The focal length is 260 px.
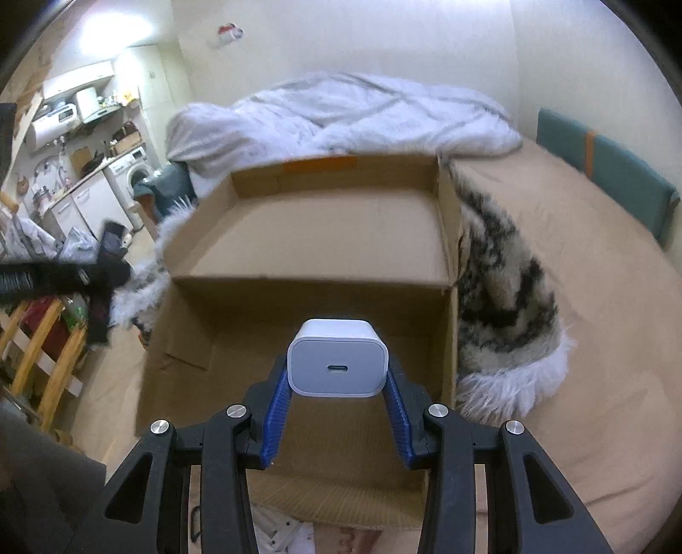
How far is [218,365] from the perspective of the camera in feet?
0.986

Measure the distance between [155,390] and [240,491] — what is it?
9.52 inches

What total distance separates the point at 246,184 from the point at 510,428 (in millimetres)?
388

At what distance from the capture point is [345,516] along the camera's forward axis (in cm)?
13.9

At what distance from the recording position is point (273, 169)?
317 millimetres

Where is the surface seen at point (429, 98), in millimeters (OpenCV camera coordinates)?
(427, -939, 936)

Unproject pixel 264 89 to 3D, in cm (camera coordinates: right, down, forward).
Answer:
(-40.9, -113.0, 107.3)

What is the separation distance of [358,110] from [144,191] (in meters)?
0.868

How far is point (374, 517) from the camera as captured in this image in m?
0.138

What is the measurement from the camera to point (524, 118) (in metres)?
1.037

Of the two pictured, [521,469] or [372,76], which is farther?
[372,76]

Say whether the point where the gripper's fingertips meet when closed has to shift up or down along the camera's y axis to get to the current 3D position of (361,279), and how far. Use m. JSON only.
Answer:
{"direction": "up", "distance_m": 0.048}

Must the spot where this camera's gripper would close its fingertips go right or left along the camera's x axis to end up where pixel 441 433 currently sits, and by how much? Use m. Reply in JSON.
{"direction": "right", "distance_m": 0.029}

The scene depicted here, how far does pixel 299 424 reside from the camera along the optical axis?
0.831 feet

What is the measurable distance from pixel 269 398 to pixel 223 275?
0.570ft

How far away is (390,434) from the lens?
232 mm

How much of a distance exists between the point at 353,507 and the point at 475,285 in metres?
0.249

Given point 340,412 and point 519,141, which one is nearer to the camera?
point 340,412

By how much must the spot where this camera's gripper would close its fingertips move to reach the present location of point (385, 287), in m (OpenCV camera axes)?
(0.034, -0.042, 0.065)

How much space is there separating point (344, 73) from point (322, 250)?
55.96 inches

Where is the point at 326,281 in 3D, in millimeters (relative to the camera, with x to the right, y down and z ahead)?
(-10, -11, 202)

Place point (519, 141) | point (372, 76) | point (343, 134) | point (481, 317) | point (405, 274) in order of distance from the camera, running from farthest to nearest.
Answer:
point (372, 76)
point (519, 141)
point (343, 134)
point (481, 317)
point (405, 274)

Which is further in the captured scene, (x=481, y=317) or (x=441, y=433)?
(x=481, y=317)

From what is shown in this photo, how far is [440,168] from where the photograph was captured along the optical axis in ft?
0.839

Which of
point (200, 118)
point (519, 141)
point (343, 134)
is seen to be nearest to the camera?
point (200, 118)

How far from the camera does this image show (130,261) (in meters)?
1.644

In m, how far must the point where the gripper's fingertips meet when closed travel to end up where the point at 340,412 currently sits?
0.149
